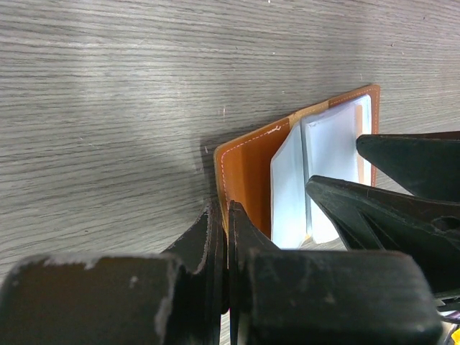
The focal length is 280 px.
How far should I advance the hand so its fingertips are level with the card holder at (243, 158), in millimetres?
29 mm
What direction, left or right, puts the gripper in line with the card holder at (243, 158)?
right
